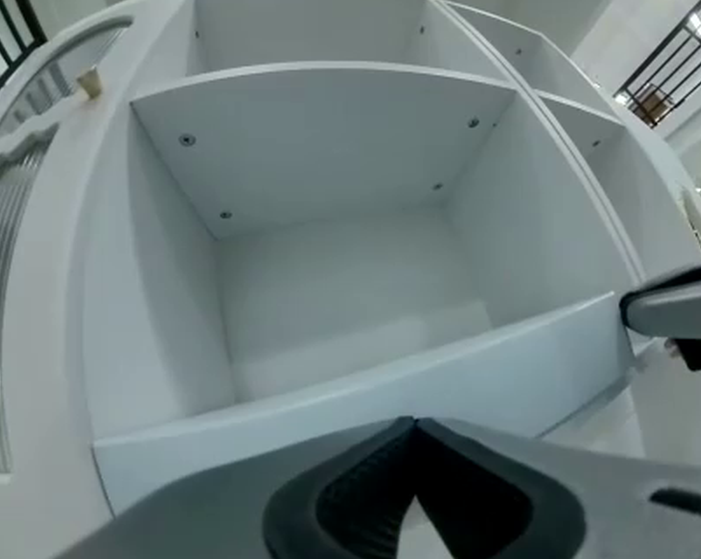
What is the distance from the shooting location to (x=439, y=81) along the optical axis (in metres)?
0.223

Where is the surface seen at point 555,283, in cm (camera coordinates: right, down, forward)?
(23.0, 0.3, 24.2)

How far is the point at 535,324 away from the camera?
11.8 cm

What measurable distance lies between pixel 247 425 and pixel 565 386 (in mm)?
174

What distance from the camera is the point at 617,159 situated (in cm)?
30.4

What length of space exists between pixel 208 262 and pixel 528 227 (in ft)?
1.348

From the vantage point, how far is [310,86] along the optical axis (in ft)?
0.704

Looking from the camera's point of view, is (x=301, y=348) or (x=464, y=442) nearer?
(x=464, y=442)

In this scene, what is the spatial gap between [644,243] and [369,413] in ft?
1.787

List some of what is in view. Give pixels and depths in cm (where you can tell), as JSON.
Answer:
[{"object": "white shelf", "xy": [327, 165], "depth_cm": 31.4}, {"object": "board", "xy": [380, 372]}]

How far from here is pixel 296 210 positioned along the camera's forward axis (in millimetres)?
383

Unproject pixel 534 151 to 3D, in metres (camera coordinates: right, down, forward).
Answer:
(0.198, -0.151, 0.234)

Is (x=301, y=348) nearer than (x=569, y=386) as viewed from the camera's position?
No

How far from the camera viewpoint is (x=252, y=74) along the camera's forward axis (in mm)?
193

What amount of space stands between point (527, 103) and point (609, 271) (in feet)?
0.685

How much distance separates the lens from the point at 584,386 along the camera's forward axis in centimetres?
11.1

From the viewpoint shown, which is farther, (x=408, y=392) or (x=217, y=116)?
(x=217, y=116)

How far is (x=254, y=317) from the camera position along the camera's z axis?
0.361 meters
